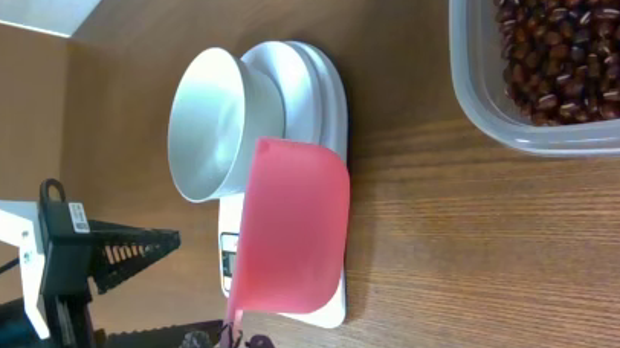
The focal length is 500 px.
What is the length of the scoop at <298, 186> at its widest or tallest, whichever is longer?
[a] 3.8 cm
[b] 2.5 cm
[a]
At what distance from the camera does the scoop at <298, 186> appear?
[a] 41.8 cm
[b] 11.1 cm
[c] 21.5 cm
[d] 5.7 cm
[b]
I want to know how far the white scale is from the camera.
[a] 37.3 cm
[b] 63.6 cm
[a]
check: width of the scoop at <298, 186> < 4 cm?
[a] Yes
[b] No
[a]
